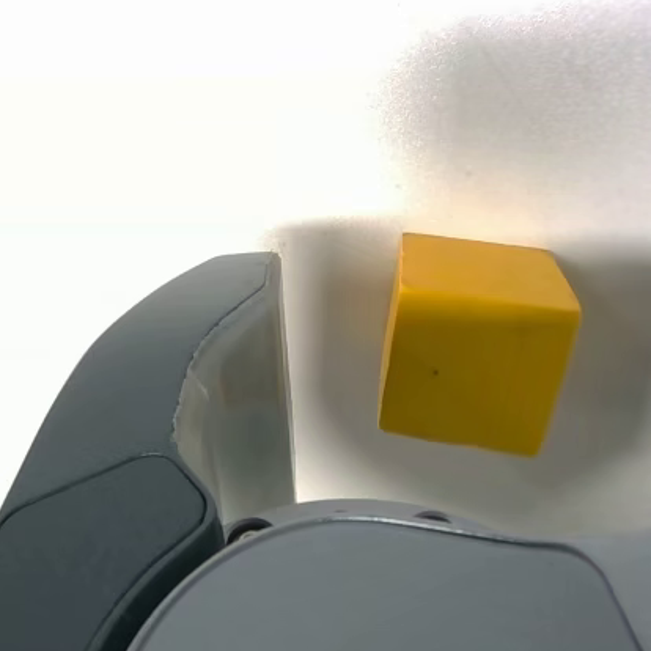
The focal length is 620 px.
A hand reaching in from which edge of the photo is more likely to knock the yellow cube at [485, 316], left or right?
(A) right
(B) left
(A) right
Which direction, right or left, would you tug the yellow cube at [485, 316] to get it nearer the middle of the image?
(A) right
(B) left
(B) left
